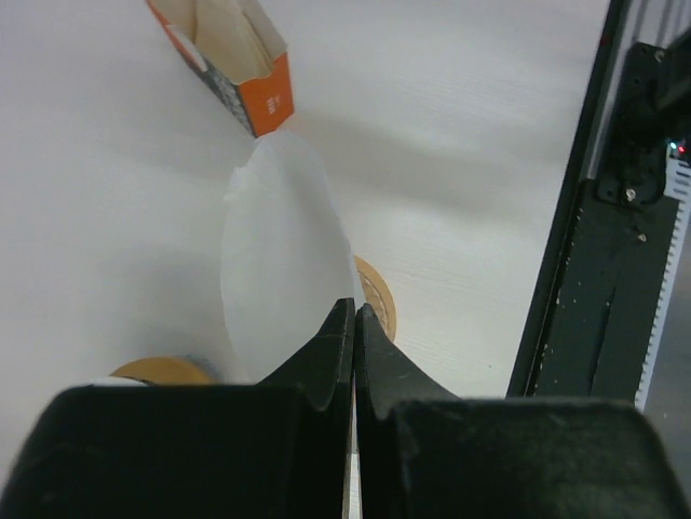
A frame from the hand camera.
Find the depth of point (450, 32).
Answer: roughly 0.505 m
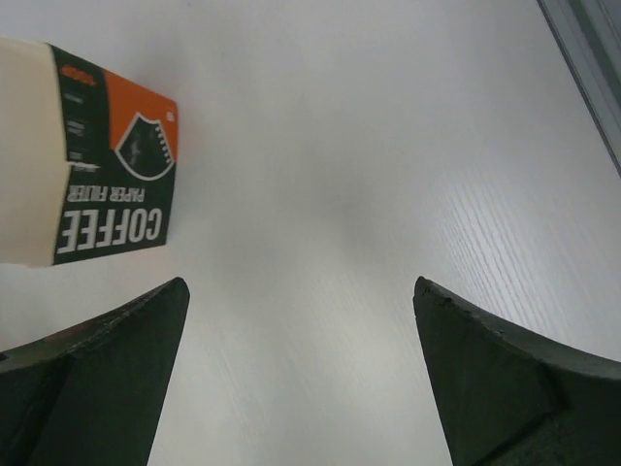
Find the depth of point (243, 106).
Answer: roughly 0.323 m
